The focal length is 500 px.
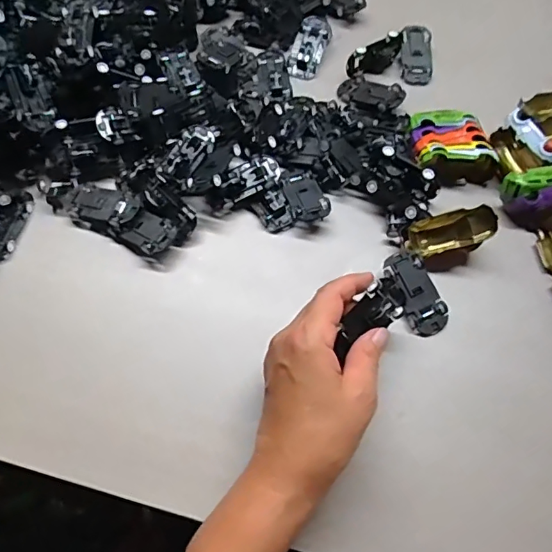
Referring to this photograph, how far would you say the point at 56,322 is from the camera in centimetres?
38.9

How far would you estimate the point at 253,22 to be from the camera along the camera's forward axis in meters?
0.517

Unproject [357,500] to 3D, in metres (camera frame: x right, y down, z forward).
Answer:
(0.054, 0.149, 0.333)

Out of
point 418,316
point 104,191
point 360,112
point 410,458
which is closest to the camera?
point 410,458

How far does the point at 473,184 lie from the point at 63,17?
1.246 ft

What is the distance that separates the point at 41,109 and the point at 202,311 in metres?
0.213

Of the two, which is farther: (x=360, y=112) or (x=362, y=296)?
(x=360, y=112)

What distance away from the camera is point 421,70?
501 mm

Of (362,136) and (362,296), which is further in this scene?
(362,136)

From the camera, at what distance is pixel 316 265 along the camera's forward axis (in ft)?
1.327

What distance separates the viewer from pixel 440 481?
0.338 metres

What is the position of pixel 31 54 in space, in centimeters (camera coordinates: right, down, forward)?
(-19.5, -17.7, 40.0)

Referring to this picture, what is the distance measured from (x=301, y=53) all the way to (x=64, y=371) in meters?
0.370

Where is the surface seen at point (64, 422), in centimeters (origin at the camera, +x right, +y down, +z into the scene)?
(-14.9, 10.4, 35.6)

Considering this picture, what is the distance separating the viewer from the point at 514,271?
1.330ft

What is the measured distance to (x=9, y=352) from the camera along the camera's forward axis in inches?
14.79

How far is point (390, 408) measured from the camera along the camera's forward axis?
361 millimetres

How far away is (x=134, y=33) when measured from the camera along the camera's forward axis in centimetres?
44.7

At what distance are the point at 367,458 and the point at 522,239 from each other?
0.222m

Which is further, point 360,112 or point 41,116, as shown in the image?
point 360,112

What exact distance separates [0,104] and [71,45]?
0.253 feet

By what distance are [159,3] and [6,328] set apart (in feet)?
1.035

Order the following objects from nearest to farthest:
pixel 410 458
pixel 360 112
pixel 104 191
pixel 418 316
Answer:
pixel 410 458
pixel 418 316
pixel 104 191
pixel 360 112
